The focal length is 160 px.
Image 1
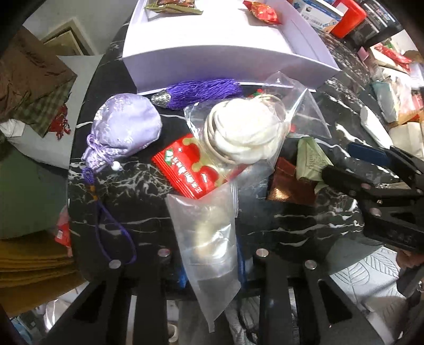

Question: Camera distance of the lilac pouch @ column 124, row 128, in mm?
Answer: about 105 mm

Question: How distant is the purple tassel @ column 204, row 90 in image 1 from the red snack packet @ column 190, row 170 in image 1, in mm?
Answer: about 76 mm

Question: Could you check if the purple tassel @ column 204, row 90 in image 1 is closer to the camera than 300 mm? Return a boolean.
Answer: true

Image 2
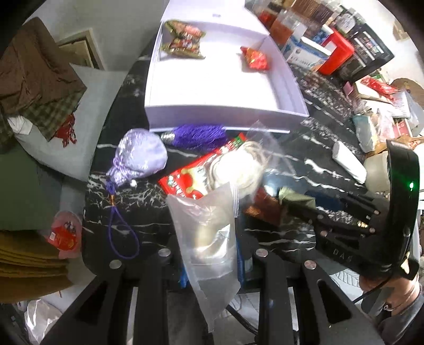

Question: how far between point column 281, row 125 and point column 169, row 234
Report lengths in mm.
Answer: about 222 mm

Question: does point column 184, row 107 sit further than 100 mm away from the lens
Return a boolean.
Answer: true

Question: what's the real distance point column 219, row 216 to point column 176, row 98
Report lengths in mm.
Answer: about 188 mm

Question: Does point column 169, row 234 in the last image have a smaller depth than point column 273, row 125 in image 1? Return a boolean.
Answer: false

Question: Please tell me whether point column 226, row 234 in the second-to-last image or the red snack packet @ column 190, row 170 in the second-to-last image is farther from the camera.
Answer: the red snack packet @ column 190, row 170 in the second-to-last image

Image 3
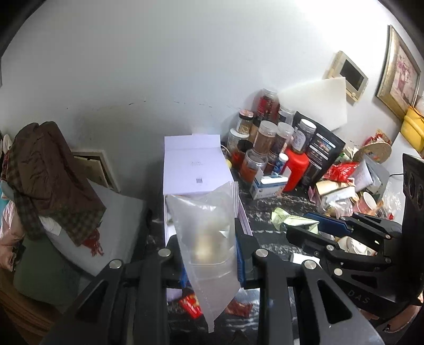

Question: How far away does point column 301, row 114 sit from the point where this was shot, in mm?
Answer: about 534 mm

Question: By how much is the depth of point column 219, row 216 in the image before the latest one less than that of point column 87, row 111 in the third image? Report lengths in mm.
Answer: 474 mm

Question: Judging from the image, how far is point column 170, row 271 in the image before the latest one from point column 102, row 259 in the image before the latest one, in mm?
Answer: about 169 mm

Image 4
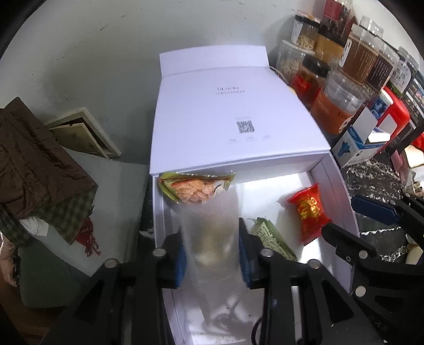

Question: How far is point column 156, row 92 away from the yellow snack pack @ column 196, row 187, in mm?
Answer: about 429 mm

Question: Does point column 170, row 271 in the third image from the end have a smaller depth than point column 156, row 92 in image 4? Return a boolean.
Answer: true

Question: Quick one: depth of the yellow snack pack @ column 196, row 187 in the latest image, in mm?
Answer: about 151 mm

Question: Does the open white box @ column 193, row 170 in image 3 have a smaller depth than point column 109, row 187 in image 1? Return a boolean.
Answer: false

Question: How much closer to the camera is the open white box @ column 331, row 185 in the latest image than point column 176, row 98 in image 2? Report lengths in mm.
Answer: 43 mm

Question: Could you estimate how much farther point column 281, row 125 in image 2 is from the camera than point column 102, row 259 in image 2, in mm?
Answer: about 61 mm

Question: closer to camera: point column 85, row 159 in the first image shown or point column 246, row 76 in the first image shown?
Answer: point column 85, row 159 in the first image shown

